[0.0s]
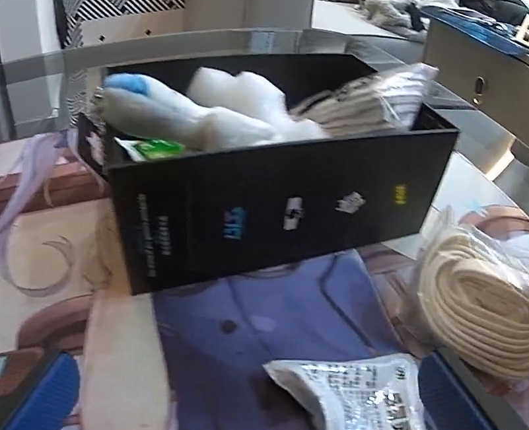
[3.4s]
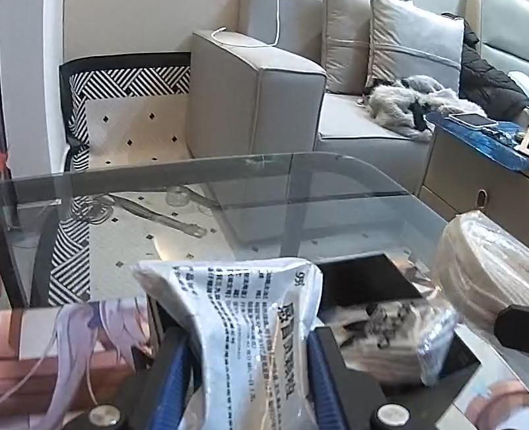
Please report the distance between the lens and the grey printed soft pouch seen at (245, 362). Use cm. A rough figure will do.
11

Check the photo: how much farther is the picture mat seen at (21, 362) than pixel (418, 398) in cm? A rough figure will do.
6

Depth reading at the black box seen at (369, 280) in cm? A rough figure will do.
30

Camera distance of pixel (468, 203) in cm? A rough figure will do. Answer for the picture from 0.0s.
28

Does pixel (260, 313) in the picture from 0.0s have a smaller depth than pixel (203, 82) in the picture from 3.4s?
yes

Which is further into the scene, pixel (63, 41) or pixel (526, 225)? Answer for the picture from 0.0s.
pixel (63, 41)

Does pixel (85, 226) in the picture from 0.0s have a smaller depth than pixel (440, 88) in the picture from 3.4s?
yes

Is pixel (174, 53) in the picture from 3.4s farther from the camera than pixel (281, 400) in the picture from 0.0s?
yes

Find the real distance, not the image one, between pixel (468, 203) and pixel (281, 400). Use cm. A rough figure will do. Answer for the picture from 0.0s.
21

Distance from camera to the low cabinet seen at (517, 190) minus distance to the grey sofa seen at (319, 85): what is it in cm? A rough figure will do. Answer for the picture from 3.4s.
-25

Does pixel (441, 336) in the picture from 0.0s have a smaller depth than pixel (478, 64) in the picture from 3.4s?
yes

